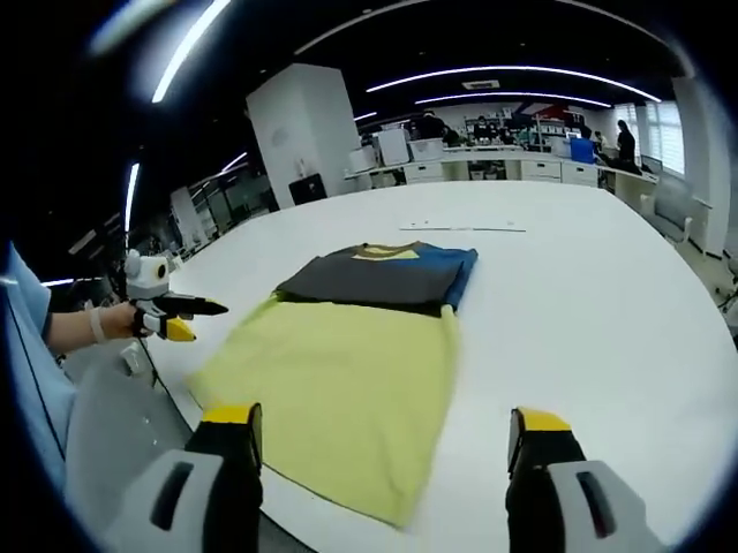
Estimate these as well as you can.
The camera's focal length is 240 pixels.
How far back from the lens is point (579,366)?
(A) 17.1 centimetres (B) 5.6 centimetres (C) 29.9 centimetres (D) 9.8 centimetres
(A)
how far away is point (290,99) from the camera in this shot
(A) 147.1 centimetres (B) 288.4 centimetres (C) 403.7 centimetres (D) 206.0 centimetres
(D)
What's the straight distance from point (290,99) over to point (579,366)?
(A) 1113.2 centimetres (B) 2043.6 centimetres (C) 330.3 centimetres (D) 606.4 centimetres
(C)
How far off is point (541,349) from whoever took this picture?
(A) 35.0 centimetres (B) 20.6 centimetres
(B)
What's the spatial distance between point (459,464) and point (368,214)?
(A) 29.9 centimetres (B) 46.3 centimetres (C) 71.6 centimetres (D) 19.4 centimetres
(C)
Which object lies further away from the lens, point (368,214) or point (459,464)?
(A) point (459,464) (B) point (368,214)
(B)
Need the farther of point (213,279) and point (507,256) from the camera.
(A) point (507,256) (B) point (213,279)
(B)
